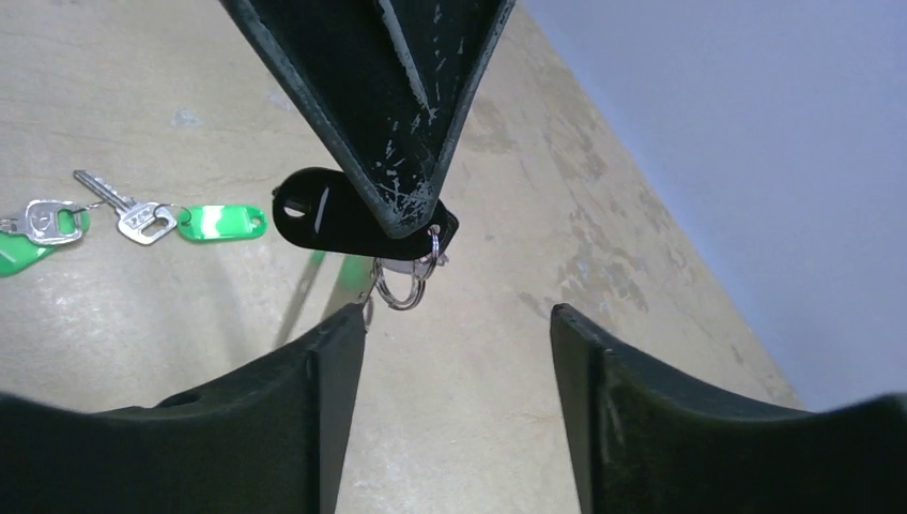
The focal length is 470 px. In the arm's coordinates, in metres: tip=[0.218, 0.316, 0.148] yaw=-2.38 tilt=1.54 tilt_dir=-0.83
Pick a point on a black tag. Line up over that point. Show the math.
Black tag: pixel (322, 216)
Spot straight below the gripper: (322, 427)
Offset right in the picture ≈ -0.050 m
Offset up in the picture ≈ 0.004 m
Picture right, in the arm's axes = (cos(yaw), sin(yaw)) = (cos(-2.38), sin(-2.38)) = (-0.724, -0.690)
Picture up, in the arm's axes = (-sin(yaw), cos(yaw)) = (0.690, -0.724)
Move = offset right * picture right + offset up * picture up = -0.050 * (-0.724, -0.690) + 0.004 * (0.690, -0.724) = (0.039, 0.032) m
Target = tip + move = (0.218, 0.316) + (0.039, 0.032) = (0.257, 0.348) m
Distance to move = sqrt(0.039^2 + 0.032^2) = 0.050 m
Lined up before moving (within 0.02 m)? 0.050 >= 0.02, so no
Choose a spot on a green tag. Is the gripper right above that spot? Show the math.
Green tag: pixel (209, 224)
Spot straight below the gripper: (322, 427)
Offset right in the picture ≈ -0.086 m
Offset up in the picture ≈ 0.096 m
Picture right, in the arm's axes = (cos(yaw), sin(yaw)) = (cos(-2.38), sin(-2.38)) = (-0.724, -0.690)
Picture up, in the arm's axes = (-sin(yaw), cos(yaw)) = (0.690, -0.724)
Move = offset right * picture right + offset up * picture up = -0.086 * (-0.724, -0.690) + 0.096 * (0.690, -0.724) = (0.129, -0.010) m
Target = tip + move = (0.218, 0.316) + (0.129, -0.010) = (0.347, 0.306) m
Distance to move = sqrt(0.129^2 + (-0.010)^2) = 0.129 m
Lined up (within 0.02 m)? 0.129 >= 0.02, so no
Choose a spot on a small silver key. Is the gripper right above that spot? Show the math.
Small silver key: pixel (32, 222)
Spot straight below the gripper: (322, 427)
Offset right in the picture ≈ -0.154 m
Offset up in the picture ≈ 0.066 m
Picture right, in the arm's axes = (cos(yaw), sin(yaw)) = (cos(-2.38), sin(-2.38)) = (-0.724, -0.690)
Picture up, in the arm's axes = (-sin(yaw), cos(yaw)) = (0.690, -0.724)
Move = offset right * picture right + offset up * picture up = -0.154 * (-0.724, -0.690) + 0.066 * (0.690, -0.724) = (0.157, 0.058) m
Target = tip + move = (0.218, 0.316) + (0.157, 0.058) = (0.375, 0.374) m
Distance to move = sqrt(0.157^2 + 0.058^2) = 0.167 m
Lined up (within 0.02 m)? 0.167 >= 0.02, so no
